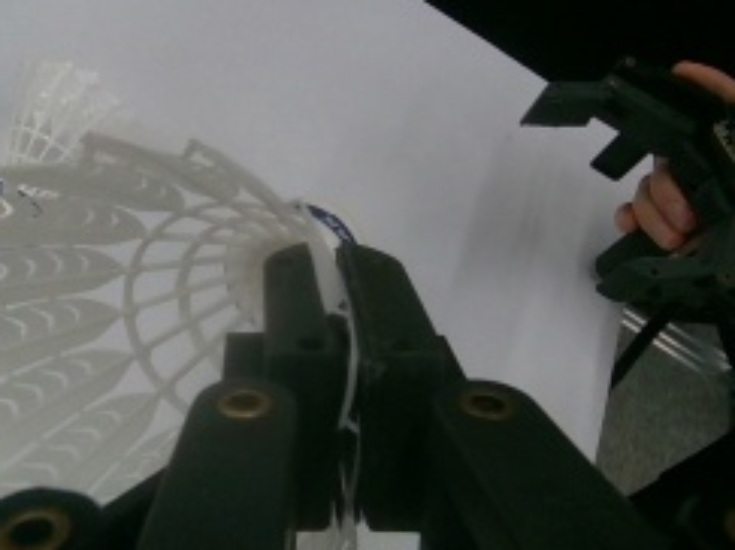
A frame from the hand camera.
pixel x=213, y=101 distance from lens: 35.8 cm
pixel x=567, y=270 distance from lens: 42.7 cm
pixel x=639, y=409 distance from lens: 143.2 cm
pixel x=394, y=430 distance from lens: 8.0 cm
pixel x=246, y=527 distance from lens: 5.4 cm
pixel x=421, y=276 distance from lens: 37.0 cm
